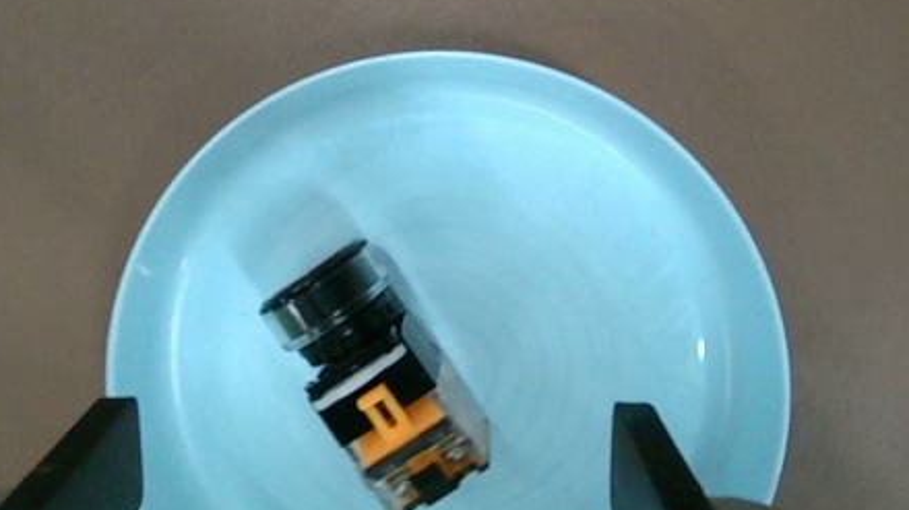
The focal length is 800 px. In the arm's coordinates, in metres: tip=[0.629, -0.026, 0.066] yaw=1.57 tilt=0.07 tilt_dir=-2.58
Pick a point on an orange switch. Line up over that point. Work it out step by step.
Orange switch: at (372, 376)
Where the gripper would land: (391, 384)
Offset right in the image ≈ -0.005 m
Offset up in the image ≈ 0.003 m
Image right, in the arm's axes = (cos(yaw), sin(yaw)) = (cos(1.57), sin(1.57)) = (0.001, 1.000)
Image up, in the arm's axes = (-sin(yaw), cos(yaw)) = (-1.000, 0.001)
Move = offset right · image right + offset up · image up = -0.005 · (0.001, 1.000) + 0.003 · (-1.000, 0.001) = (-0.003, -0.005) m
New position = tip + move = (0.629, -0.026) + (-0.003, -0.005) = (0.626, -0.031) m
Length of the move = √((-0.003)² + (-0.005)²) = 0.006 m
Already lined up (within 0.02 m)? 0.006 < 0.02, so yes
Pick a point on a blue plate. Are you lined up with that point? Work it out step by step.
Blue plate: at (627, 240)
Where the gripper would land: (391, 384)
Offset right in the image ≈ 0.064 m
Offset up in the image ≈ 0.032 m
Image right, in the arm's axes = (cos(yaw), sin(yaw)) = (cos(1.57), sin(1.57)) = (0.001, 1.000)
Image up, in the arm's axes = (-sin(yaw), cos(yaw)) = (-1.000, 0.001)
Move = offset right · image right + offset up · image up = 0.064 · (0.001, 1.000) + 0.032 · (-1.000, 0.001) = (-0.032, 0.064) m
New position = tip + move = (0.629, -0.026) + (-0.032, 0.064) = (0.597, 0.038) m
Length of the move = √((-0.032)² + 0.064²) = 0.072 m
Lined up (within 0.02 m)? 0.072 ≥ 0.02, so no
